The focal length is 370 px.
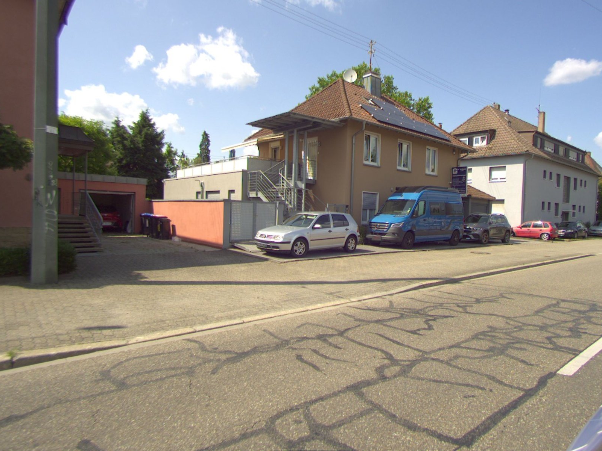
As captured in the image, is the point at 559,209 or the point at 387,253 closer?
the point at 387,253

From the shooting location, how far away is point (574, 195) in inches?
1474

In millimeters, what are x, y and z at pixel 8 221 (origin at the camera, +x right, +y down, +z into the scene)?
(-7428, -101, 9743)

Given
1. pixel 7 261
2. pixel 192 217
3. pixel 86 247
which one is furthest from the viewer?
pixel 192 217

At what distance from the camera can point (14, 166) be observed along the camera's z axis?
301 inches

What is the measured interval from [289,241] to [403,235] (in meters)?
6.01

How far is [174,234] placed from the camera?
17292 millimetres

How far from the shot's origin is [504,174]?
31337mm

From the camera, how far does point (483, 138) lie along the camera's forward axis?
33.3 metres

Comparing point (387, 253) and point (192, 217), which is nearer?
point (387, 253)

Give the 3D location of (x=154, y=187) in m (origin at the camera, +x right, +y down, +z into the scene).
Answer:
(-21.17, -5.33, 54.74)

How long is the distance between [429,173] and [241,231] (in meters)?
12.6

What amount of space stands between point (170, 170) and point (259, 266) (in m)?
49.0

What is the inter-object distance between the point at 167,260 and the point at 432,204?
38.6 ft

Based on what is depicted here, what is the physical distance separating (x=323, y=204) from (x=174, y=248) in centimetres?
786

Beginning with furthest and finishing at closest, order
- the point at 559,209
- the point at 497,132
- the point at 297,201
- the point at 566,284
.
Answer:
1. the point at 559,209
2. the point at 497,132
3. the point at 297,201
4. the point at 566,284

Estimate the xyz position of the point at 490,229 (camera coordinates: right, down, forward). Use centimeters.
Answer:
(1038, 23, 2009)

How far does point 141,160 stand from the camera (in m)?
51.5

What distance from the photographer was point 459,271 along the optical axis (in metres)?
10.2

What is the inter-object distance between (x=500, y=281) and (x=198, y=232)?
11.1m

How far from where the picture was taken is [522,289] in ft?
26.7

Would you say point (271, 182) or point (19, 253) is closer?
point (19, 253)

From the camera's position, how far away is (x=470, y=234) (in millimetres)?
19791
